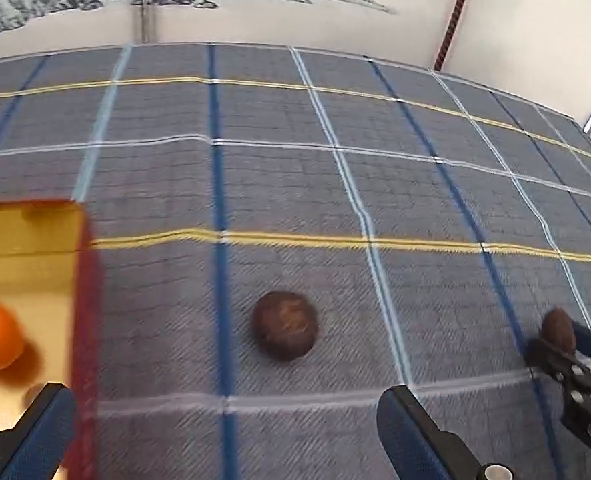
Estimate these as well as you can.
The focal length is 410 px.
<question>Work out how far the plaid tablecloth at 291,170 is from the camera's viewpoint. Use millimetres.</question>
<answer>Maybe 323 mm.</answer>
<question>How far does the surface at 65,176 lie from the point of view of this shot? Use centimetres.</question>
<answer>Somewhere near 27.4 cm.</answer>
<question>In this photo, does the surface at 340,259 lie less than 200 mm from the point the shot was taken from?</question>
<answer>No.</answer>
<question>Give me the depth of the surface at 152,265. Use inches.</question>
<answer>The surface at 152,265 sits about 9.4 in away.</answer>
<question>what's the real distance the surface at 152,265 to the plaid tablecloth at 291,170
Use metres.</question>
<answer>Approximately 0.139 m.</answer>
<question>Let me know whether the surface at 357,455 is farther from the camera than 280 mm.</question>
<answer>No.</answer>
